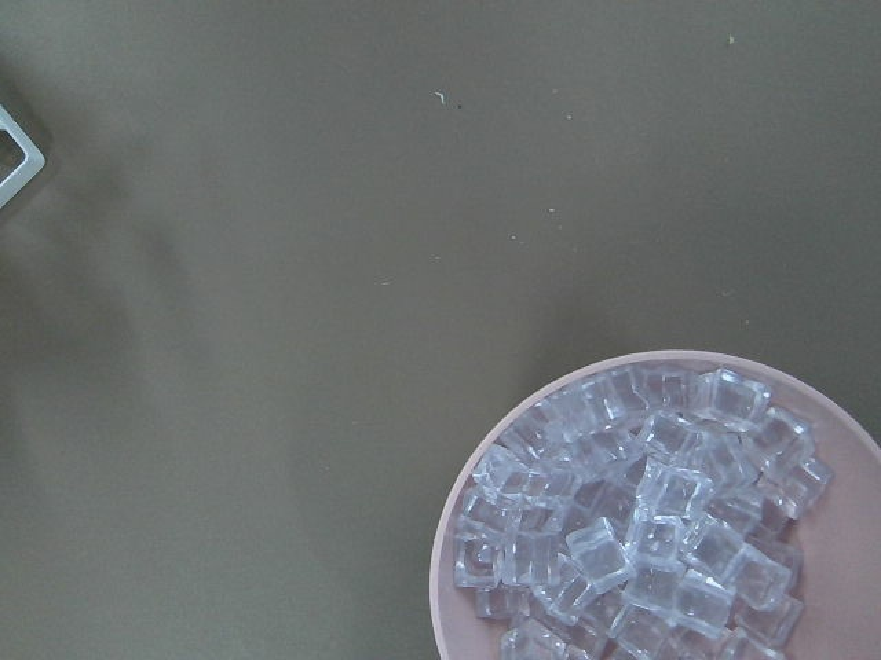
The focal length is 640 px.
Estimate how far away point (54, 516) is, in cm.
37.2
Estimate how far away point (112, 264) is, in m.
0.36
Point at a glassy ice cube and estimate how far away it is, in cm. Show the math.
Position in the image: (702, 601)
Edges: (674, 592), (729, 615)
Size in pixels = sqrt((729 - 674)**2 + (615 - 592)**2) = 60 px
Physical size ~ 2.6 cm
Depth = focal length * physical size / size in pixels = 640 * 2.6 / 60 = 27.7 cm
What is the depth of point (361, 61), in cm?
34.7
